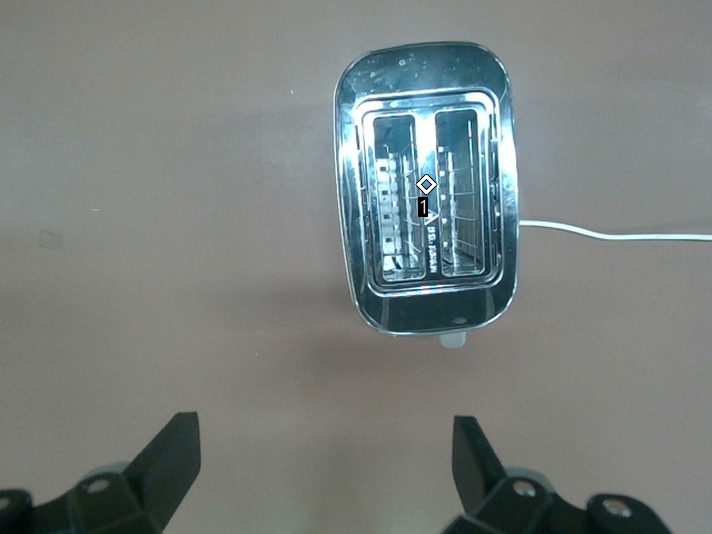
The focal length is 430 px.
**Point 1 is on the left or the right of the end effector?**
Right

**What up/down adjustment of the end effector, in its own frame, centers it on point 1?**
10.8 centimeters up

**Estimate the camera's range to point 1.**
37.0 centimeters

